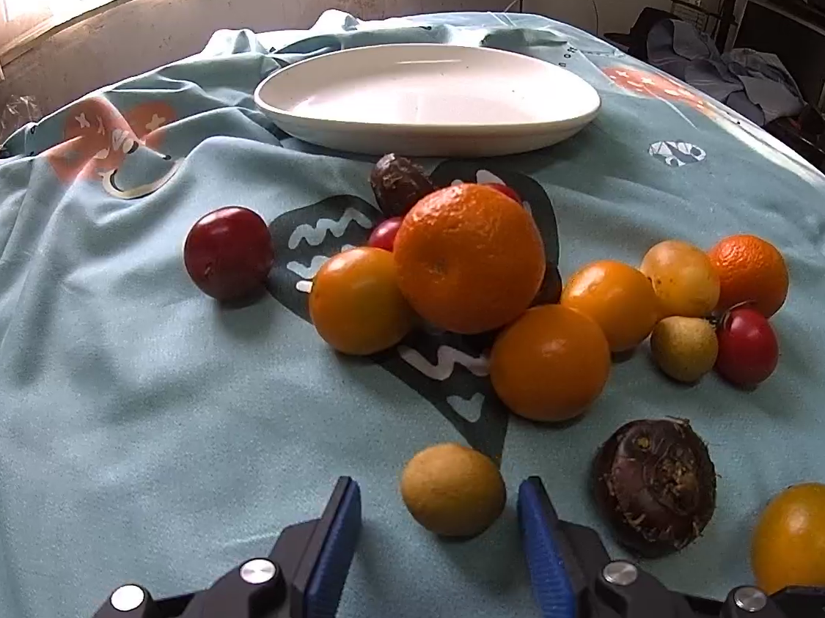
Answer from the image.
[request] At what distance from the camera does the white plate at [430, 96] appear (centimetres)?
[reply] about 32 cm
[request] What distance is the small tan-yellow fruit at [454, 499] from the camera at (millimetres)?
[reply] about 111 mm
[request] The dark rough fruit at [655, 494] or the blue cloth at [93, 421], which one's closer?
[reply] the dark rough fruit
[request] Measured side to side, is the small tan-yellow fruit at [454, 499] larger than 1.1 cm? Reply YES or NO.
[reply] YES
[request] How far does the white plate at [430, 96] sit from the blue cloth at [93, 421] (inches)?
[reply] about 13 in
